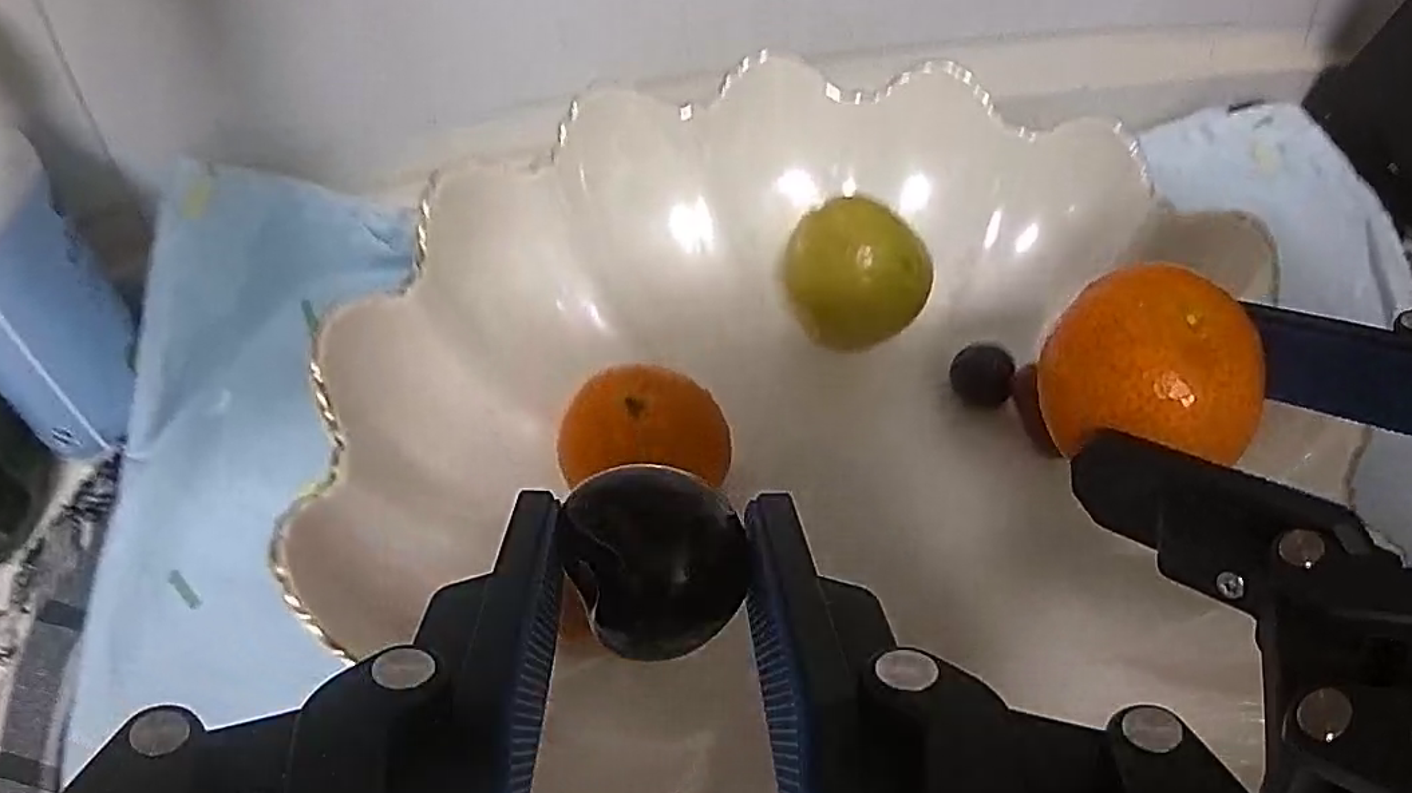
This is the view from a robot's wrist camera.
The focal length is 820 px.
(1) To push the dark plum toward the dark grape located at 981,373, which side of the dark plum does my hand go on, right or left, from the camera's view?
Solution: left
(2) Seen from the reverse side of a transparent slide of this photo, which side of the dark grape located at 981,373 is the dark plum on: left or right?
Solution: right
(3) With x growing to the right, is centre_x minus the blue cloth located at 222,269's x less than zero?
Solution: no
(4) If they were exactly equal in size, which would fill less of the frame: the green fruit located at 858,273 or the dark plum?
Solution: the green fruit
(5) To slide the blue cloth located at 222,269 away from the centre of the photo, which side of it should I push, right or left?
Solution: right
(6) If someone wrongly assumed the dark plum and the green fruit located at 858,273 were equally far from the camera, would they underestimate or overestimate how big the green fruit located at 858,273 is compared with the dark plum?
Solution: underestimate
